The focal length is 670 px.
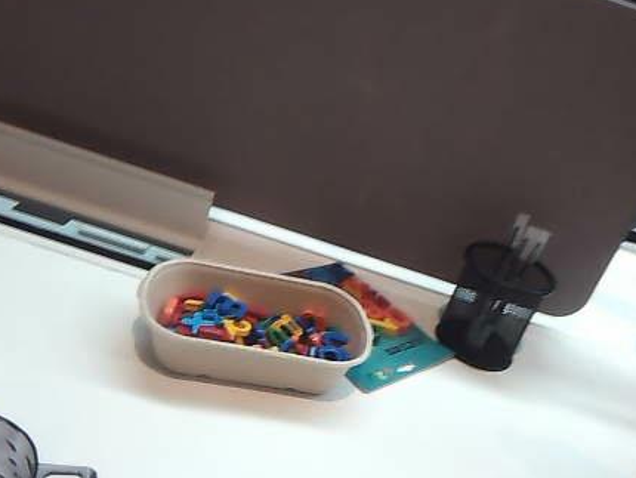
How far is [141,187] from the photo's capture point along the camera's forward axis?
2.310 ft

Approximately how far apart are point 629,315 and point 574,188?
271 millimetres

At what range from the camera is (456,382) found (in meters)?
0.615

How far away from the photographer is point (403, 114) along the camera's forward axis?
0.661 m

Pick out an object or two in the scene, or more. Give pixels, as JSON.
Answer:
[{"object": "mesh pen holder", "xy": [497, 305]}]

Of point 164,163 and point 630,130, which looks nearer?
point 630,130

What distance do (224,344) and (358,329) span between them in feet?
0.419

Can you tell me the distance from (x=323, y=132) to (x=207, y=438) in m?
0.336

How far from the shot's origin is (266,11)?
25.24 inches

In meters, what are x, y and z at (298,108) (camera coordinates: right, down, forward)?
(-0.020, -0.130, 0.678)

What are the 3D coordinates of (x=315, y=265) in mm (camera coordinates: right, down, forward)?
(-2, 29, 735)

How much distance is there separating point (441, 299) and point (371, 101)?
236 mm

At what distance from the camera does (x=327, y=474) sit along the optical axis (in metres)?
0.476

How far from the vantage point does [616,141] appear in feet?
2.089

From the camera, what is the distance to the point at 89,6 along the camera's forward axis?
0.668m

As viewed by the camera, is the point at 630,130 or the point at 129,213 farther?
the point at 129,213

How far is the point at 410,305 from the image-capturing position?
2.350ft

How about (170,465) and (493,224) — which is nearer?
(170,465)
